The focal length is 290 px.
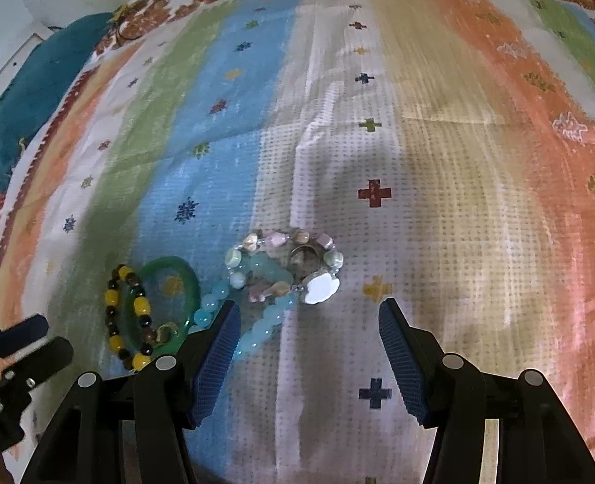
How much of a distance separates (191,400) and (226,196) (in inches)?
6.34

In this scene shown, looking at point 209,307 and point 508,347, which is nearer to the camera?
point 508,347

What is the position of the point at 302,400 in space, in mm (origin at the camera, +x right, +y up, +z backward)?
(2, -86, -140)

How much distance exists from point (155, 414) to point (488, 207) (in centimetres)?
18.9

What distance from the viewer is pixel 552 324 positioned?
115 mm

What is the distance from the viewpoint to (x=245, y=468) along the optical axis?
0.434 feet

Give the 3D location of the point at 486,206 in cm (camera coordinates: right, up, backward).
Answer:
(11.6, 2.2, -15.0)

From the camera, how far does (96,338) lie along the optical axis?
0.630 feet

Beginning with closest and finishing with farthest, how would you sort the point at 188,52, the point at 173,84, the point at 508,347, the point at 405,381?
1. the point at 405,381
2. the point at 508,347
3. the point at 173,84
4. the point at 188,52

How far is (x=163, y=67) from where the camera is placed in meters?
0.335

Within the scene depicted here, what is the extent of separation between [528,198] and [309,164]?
153 millimetres

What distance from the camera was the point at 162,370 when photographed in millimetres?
72

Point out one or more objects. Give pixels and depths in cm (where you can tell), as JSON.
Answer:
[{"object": "teal cushion", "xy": [10, 118]}, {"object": "light-blue bracelet", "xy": [264, 330]}, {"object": "pastel bracelet", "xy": [287, 240]}, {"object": "striped cloth", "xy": [479, 165], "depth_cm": 15.9}]

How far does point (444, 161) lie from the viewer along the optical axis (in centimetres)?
16.7

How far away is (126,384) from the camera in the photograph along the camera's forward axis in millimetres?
70

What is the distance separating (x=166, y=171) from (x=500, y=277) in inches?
10.72

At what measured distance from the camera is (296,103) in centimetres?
22.4

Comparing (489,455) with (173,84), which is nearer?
(489,455)
